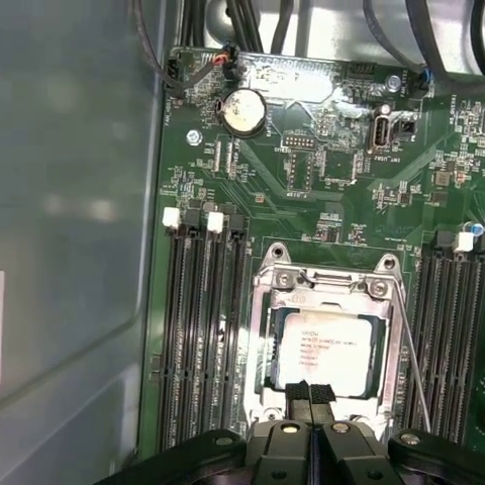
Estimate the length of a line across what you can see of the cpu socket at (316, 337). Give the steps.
True span ≈ 7.6 cm
Edges: (249, 331), (399, 346)
Apparent span = √((399 − 249)² + (346 − 331)²) = 151 px
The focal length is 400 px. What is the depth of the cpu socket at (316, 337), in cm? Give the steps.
Distance = focal length × true span / apparent span = 400 × 7.6 / 151 = 20.1 cm
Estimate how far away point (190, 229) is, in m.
0.189
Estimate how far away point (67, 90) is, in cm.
11.7
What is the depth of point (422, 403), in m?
0.204
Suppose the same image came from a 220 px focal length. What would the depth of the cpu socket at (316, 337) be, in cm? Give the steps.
Distance = focal length × true span / apparent span = 220 × 7.6 / 151 = 11.1 cm
